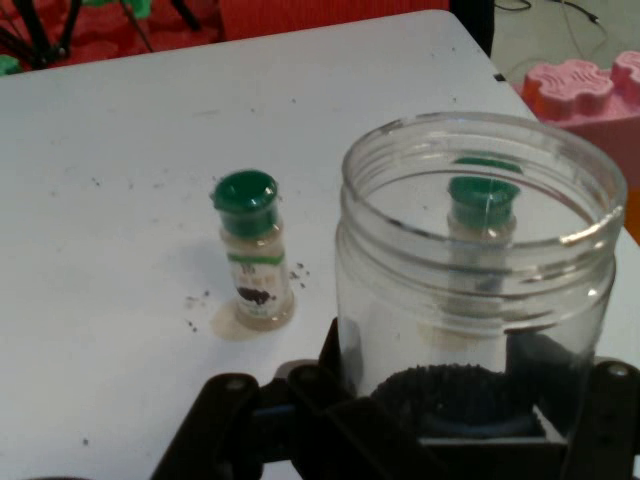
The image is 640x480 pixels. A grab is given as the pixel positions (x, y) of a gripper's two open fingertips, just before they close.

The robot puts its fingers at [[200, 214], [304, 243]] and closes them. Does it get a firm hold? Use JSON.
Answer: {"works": true}

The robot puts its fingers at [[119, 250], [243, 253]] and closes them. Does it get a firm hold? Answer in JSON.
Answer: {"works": false, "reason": "slips"}

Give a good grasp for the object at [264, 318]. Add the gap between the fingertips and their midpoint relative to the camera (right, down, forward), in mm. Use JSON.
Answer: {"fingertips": [[216, 247], [284, 202]], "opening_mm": 52, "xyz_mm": [-41, -9, 356]}

